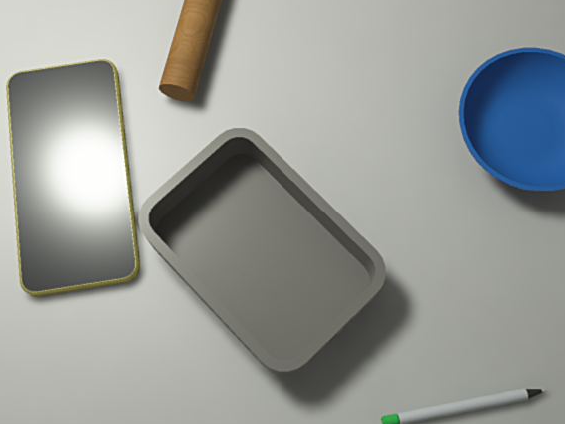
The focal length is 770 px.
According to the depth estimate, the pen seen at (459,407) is eighteen inches from the camera.
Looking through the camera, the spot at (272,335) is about nineteen inches away.
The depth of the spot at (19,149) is twenty inches.
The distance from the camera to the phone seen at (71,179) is twenty inches.
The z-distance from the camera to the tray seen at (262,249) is nineteen inches.
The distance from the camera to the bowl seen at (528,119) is twenty inches.
